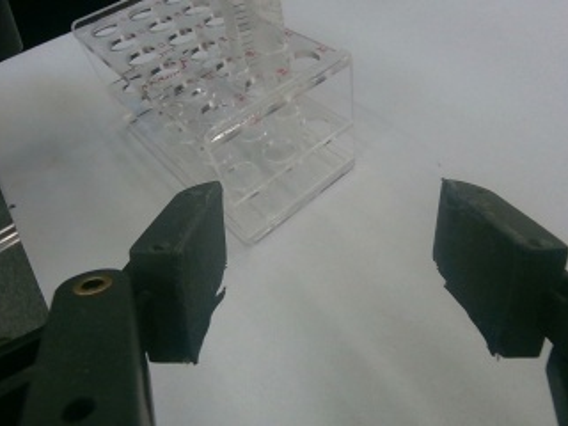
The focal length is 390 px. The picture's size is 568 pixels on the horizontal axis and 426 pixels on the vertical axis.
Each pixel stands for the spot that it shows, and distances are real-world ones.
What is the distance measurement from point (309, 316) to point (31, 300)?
41.72 inches

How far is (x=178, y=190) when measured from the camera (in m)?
0.24

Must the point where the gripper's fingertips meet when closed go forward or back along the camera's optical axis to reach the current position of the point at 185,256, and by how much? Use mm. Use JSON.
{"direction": "back", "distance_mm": 36}

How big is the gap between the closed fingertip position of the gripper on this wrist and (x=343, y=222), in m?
0.10

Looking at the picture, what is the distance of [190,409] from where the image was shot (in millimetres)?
161

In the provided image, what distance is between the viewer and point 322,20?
0.34 metres

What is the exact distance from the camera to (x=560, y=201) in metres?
0.19

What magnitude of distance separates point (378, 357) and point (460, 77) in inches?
8.08

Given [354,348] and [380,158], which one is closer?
[354,348]

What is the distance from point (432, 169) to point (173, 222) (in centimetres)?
17.4

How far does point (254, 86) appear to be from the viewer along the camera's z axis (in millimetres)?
172

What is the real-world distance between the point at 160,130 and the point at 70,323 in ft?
0.77

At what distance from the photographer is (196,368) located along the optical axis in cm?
17.1

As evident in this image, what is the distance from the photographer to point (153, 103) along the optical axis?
0.599ft

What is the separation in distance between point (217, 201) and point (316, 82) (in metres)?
0.09

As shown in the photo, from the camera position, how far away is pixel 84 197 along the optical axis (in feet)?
0.81

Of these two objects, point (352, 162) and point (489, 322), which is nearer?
point (489, 322)

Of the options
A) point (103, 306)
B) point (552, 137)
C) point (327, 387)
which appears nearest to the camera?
point (103, 306)

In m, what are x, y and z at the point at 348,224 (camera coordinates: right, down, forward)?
(0.035, 0.006, 0.204)

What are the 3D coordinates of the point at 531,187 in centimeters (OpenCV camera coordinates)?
(13.2, -1.4, 19.9)

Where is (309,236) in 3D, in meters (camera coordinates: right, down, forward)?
(0.014, 0.013, 0.204)

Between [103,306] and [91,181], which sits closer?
[103,306]

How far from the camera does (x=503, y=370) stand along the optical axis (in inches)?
5.85

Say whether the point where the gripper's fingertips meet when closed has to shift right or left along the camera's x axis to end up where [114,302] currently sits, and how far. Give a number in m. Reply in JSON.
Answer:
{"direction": "left", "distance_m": 0.043}

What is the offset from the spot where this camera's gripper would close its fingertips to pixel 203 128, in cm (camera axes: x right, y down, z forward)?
(-4.7, -4.1, 4.7)

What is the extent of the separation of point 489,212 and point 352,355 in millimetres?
104

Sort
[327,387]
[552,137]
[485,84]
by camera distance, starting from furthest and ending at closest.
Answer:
[485,84], [552,137], [327,387]
